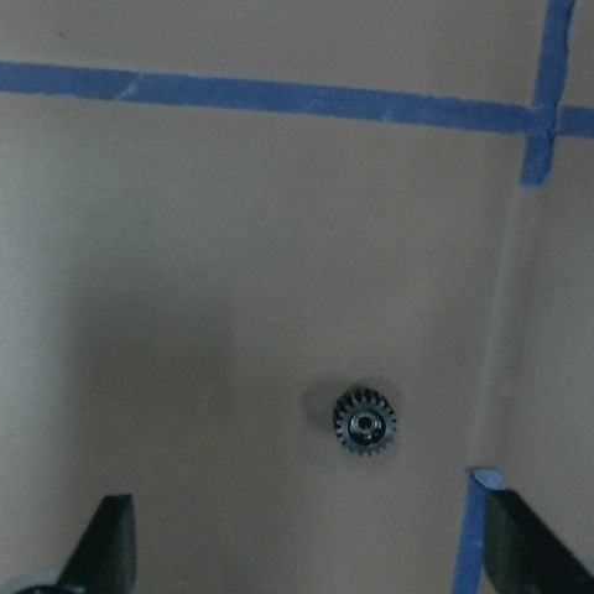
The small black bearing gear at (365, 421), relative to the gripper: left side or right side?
Right for the small black bearing gear at (365, 421).

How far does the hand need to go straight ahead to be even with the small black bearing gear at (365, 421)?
5 cm along the approach axis.

